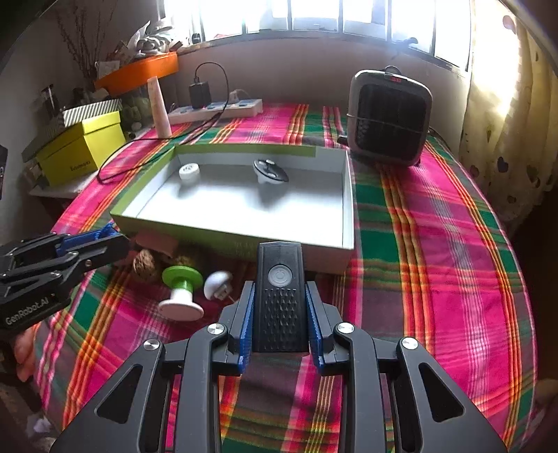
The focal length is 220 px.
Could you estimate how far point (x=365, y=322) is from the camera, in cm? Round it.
about 14 cm
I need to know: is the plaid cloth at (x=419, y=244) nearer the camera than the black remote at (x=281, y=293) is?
no
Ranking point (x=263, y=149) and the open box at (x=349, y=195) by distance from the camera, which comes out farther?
point (x=263, y=149)
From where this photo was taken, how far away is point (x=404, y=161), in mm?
about 254 mm
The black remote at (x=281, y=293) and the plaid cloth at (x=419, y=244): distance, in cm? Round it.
about 16 cm
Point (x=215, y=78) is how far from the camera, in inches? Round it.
about 20 in
